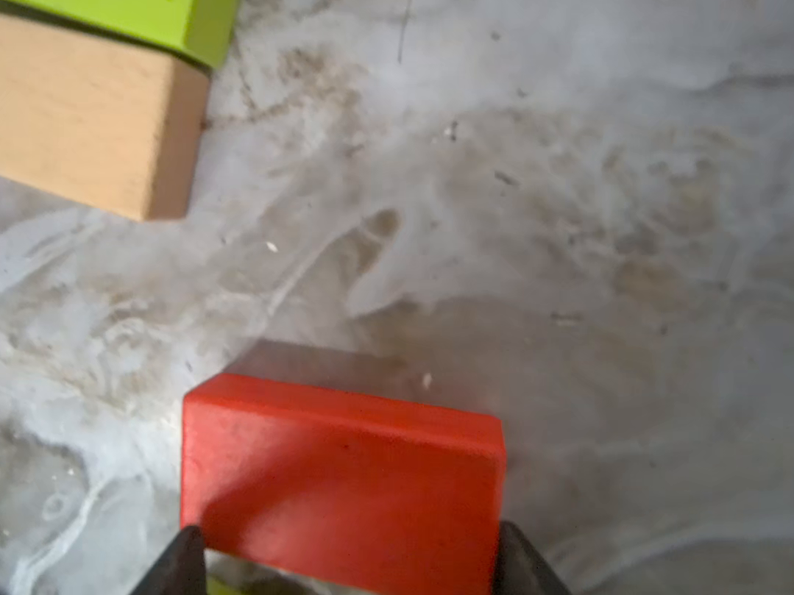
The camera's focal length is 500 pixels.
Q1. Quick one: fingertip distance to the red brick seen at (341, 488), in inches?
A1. 0.7

